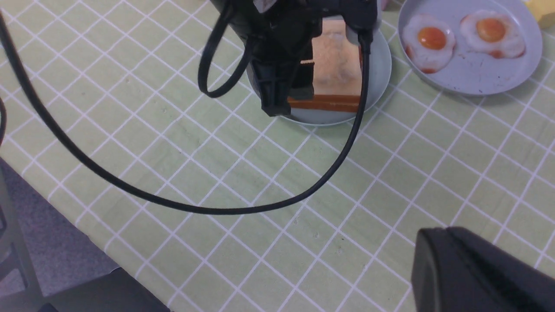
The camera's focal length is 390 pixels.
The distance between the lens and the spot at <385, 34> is 576mm.
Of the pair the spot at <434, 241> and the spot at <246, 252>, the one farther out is the spot at <246, 252>.
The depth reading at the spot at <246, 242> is 462mm.
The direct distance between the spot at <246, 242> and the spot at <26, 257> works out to 388mm.
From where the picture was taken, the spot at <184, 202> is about 479mm away.
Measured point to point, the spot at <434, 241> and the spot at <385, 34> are 526mm apart.
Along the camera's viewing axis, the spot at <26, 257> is 610mm out.
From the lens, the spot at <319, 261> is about 455mm away.
